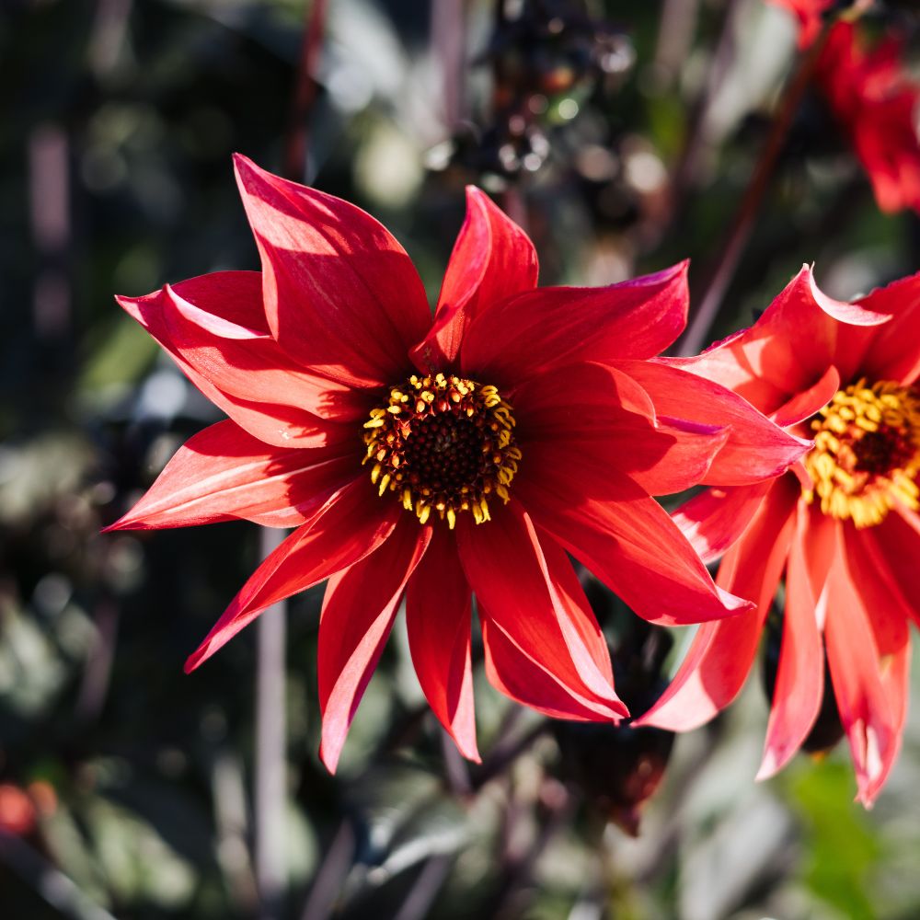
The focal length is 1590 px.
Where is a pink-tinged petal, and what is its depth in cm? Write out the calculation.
Location: (796, 665)
Edge pixels: (782, 767), (804, 505)
Size in the image = √((804 − 782)² + (767 − 505)²) = 263 px
Actual size ≈ 4.0 cm
Depth = focal length × actual size / size in the image = 1590 × 4.0 / 263 = 24.2 cm
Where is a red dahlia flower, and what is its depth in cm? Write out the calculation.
Location: (446, 451)
Edge pixels: (120, 299), (745, 603)
Size in the image = √((745 − 120)² + (603 − 299)²) = 695 px
Actual size ≈ 10.3 cm
Depth = focal length × actual size / size in the image = 1590 × 10.3 / 695 = 23.6 cm
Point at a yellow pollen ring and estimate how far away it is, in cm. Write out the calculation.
Location: (442, 447)
Edge pixels: (365, 421), (514, 473)
Size in the image = √((514 − 365)² + (473 − 421)²) = 158 px
Actual size ≈ 2.5 cm
Depth = focal length × actual size / size in the image = 1590 × 2.5 / 158 = 25.2 cm
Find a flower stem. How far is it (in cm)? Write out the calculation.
Location: (747, 207)
Edge pixels: (686, 353), (824, 28)
Size in the image = √((824 − 686)² + (353 − 28)²) = 353 px
Actual size ≈ 6.1 cm
Depth = focal length × actual size / size in the image = 1590 × 6.1 / 353 = 27.5 cm
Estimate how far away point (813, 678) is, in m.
0.241
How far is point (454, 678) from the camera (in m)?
0.239
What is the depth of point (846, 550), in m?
0.267
